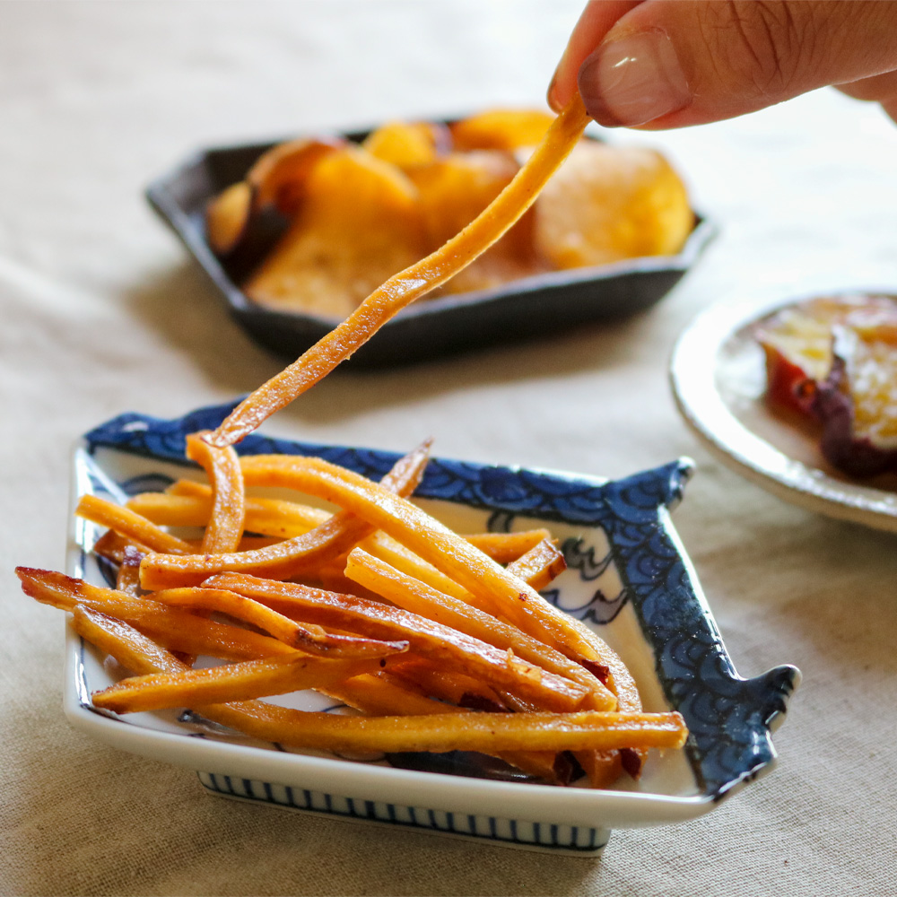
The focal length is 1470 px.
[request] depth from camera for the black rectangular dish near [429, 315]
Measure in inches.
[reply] ~14.2 in
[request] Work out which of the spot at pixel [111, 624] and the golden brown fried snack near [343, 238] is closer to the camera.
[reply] the spot at pixel [111, 624]
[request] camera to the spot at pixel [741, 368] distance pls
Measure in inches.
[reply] ~13.4 in
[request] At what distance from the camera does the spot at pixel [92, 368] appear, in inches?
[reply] ~15.1 in
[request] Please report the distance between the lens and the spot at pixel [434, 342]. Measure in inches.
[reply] ~14.7 in
